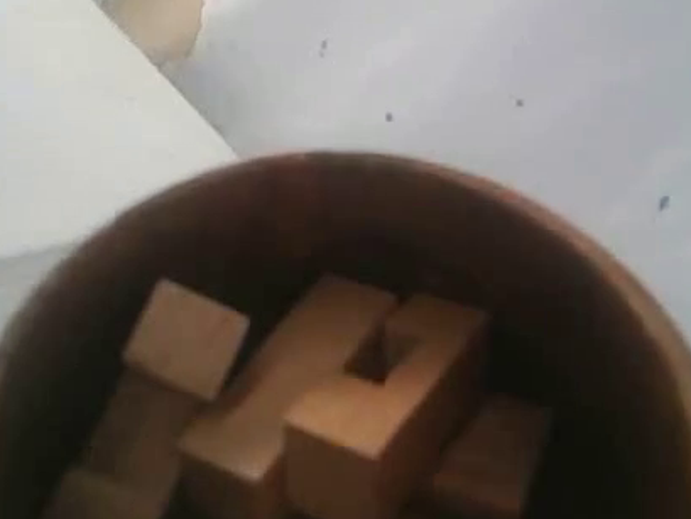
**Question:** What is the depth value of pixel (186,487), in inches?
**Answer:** 3.2 in from the camera.

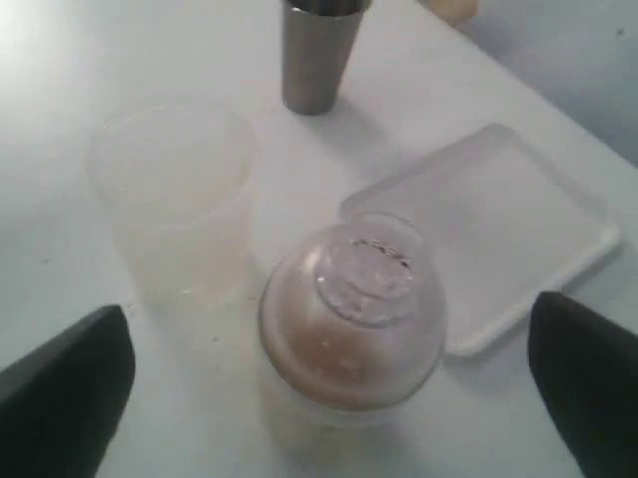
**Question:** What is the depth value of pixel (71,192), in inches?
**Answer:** 16.9 in from the camera.

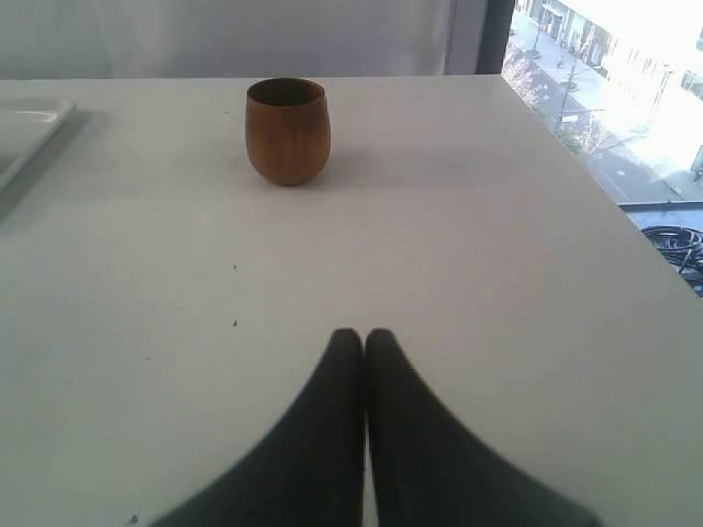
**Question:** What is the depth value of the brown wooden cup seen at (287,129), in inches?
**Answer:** 17.5 in from the camera.

